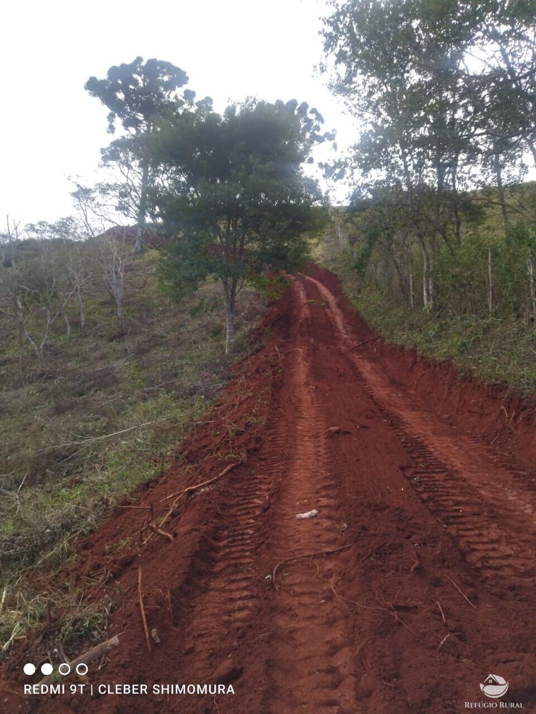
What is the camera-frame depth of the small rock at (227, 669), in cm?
257.8
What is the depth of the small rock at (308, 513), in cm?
431.2
